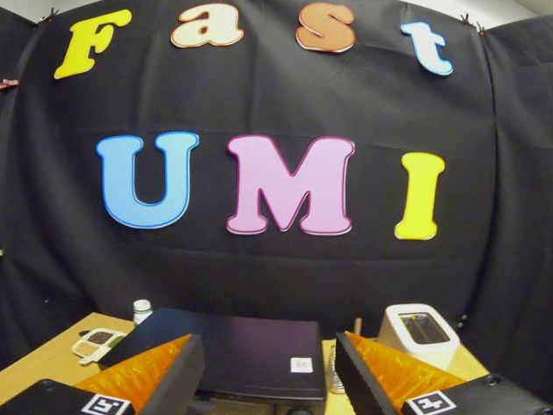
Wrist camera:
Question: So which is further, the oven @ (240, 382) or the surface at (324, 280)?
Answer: the surface at (324, 280)

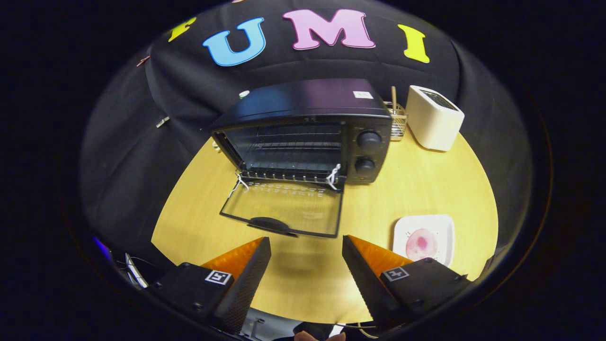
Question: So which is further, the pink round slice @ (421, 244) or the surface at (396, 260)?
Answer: the pink round slice @ (421, 244)

